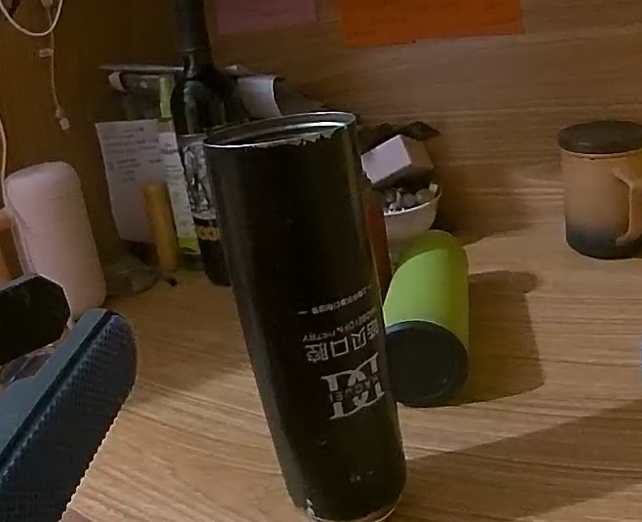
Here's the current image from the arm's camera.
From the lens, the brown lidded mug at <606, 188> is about 49 cm away.
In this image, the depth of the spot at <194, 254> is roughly 68 cm.
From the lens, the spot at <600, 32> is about 52 cm away.
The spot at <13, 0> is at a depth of 53 cm.
